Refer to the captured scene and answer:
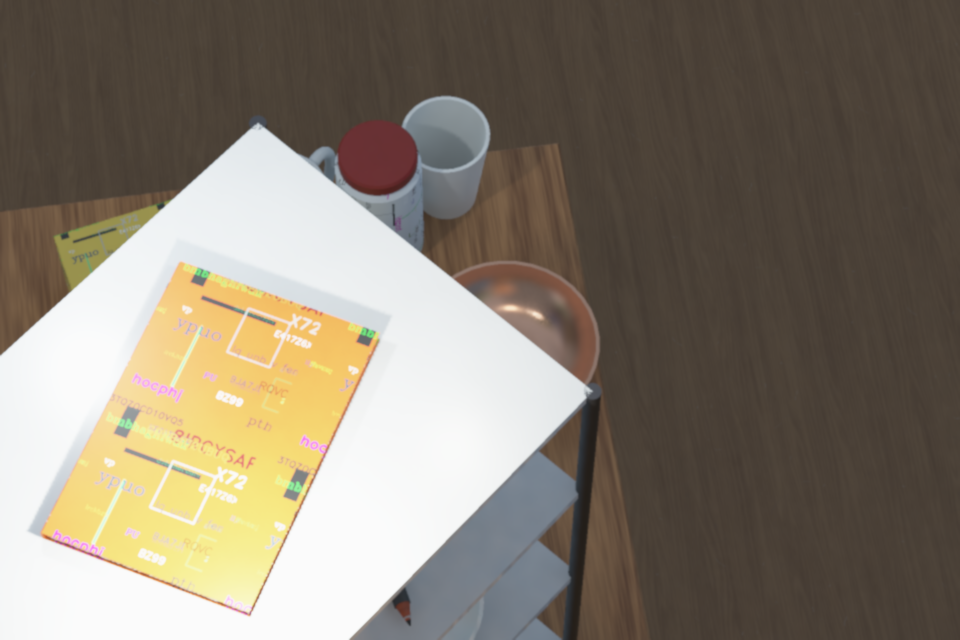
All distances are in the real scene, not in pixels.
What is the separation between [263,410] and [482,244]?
25.41 inches

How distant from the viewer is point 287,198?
1.905m

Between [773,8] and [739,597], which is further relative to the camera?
[773,8]

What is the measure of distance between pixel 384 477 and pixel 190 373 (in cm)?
14.6

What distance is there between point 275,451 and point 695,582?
5.033ft

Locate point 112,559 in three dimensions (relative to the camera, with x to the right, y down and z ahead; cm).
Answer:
(-23.3, 15.2, 177.1)

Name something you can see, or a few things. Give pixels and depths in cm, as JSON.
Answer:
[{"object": "jar", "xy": [384, 176], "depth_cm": 229.3}]

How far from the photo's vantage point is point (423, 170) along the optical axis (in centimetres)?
236.2

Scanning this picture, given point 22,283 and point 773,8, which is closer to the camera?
point 22,283

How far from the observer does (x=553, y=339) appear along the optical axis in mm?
2388

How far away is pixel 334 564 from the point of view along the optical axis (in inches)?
70.13

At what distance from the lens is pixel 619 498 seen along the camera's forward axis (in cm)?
232.6

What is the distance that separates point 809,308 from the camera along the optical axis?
11.293 feet

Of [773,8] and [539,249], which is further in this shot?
[773,8]

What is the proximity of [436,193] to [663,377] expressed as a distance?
104.8 centimetres

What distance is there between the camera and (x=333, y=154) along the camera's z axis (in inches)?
94.14

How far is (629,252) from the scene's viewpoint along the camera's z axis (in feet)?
11.408

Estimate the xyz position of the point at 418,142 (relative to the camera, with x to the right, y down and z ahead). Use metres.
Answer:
(-0.053, -0.154, 2.418)
